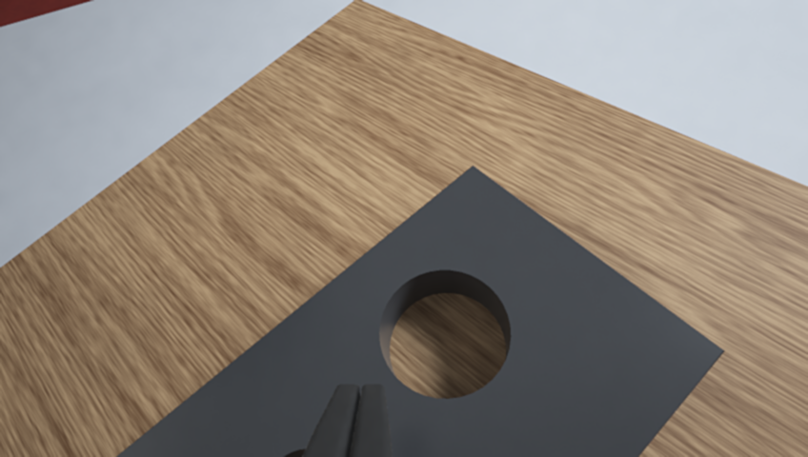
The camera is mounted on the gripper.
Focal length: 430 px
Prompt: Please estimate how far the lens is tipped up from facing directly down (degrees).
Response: 32°

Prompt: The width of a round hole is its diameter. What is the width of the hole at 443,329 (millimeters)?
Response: 46 millimetres

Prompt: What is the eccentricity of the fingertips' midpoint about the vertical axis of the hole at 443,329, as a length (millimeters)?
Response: 35 millimetres

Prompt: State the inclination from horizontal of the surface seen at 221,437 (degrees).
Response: 0°

